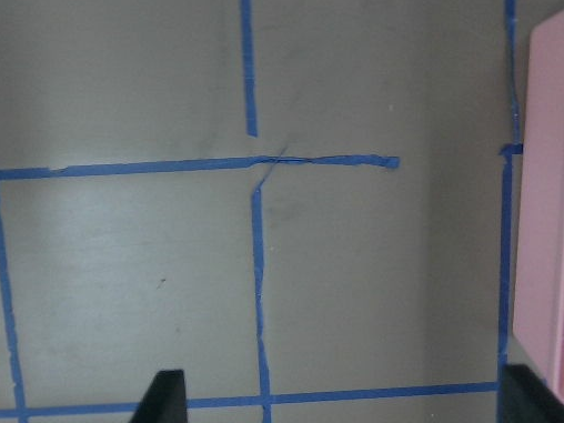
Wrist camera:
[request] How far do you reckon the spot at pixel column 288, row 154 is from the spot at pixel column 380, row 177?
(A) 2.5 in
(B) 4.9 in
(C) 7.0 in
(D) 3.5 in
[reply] D
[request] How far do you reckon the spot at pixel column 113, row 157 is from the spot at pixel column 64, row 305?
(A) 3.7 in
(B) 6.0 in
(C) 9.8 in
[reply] B
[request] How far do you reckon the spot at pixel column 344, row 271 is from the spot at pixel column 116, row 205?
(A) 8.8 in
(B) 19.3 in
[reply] A
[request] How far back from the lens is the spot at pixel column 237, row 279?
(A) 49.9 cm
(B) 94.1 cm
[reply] A
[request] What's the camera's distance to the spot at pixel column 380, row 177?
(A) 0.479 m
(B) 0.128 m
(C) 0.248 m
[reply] A
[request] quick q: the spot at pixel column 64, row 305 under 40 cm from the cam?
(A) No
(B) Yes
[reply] A
